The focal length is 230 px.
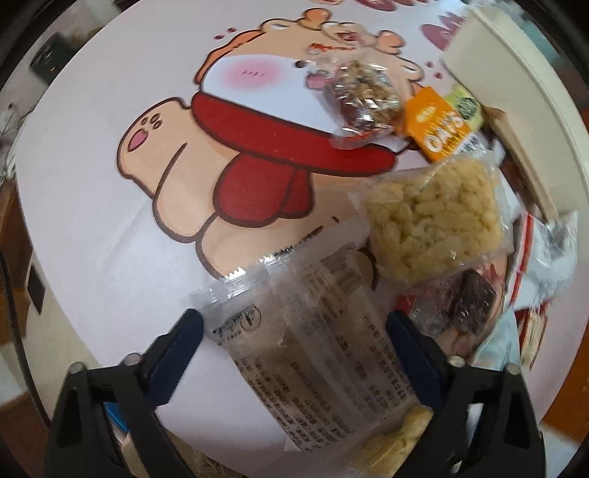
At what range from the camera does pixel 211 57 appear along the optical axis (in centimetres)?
13.3

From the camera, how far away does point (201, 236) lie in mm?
126

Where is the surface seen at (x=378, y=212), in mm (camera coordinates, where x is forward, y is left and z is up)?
(101, -38, 12)

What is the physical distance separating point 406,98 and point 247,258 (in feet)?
0.54

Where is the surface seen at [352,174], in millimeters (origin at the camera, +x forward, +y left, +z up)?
(132, -35, 39)

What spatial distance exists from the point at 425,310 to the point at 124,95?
0.29m

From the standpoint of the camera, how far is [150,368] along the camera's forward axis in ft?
0.20

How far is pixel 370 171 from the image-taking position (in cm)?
13.3

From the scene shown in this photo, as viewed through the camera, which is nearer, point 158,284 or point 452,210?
point 452,210

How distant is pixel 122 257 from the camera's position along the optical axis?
12.3 cm

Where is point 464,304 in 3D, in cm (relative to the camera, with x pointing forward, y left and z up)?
(11.7, -11.2, -4.2)

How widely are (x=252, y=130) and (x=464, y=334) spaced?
197 millimetres

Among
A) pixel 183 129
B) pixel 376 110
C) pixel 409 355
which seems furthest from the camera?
pixel 183 129

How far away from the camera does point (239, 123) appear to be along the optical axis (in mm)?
131

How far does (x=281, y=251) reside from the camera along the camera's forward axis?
0.419 feet

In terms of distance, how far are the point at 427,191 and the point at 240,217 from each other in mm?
101

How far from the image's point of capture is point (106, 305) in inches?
4.72

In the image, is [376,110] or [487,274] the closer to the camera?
[376,110]

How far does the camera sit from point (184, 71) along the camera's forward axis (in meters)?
0.13

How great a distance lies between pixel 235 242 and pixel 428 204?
0.10m

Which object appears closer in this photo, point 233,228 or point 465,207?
point 465,207

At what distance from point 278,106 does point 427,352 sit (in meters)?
0.16

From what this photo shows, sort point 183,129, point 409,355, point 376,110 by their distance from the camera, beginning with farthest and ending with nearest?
point 183,129, point 376,110, point 409,355
